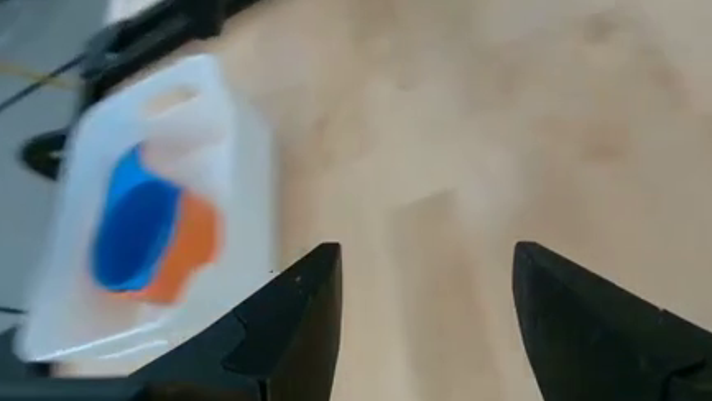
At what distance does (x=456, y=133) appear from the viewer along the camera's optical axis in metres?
0.337

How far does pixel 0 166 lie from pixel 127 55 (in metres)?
2.412

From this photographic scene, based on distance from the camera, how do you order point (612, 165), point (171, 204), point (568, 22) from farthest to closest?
point (171, 204), point (568, 22), point (612, 165)

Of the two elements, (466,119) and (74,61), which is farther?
(74,61)

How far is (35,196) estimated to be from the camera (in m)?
2.254

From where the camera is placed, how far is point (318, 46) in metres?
0.445

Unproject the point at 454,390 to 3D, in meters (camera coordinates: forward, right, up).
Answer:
(0.271, 0.050, -0.096)

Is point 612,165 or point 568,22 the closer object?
point 612,165

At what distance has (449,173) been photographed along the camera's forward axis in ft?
1.076

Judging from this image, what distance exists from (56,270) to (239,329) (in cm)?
34.8

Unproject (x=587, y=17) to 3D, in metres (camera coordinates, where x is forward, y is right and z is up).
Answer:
(0.324, 0.147, 0.116)

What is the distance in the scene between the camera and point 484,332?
0.275 meters

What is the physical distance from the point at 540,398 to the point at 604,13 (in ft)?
0.758

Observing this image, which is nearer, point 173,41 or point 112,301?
point 112,301

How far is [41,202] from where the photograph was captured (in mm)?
2197

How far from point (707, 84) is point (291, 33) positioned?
0.328 meters

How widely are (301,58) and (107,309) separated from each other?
0.797 feet

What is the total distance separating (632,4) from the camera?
311 millimetres

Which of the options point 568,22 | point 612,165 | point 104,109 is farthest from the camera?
point 104,109

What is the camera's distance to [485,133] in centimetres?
32.6

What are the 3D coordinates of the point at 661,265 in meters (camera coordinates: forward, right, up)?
(0.245, 0.145, -0.031)

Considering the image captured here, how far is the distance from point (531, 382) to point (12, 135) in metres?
2.966

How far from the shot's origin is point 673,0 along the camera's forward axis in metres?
0.298
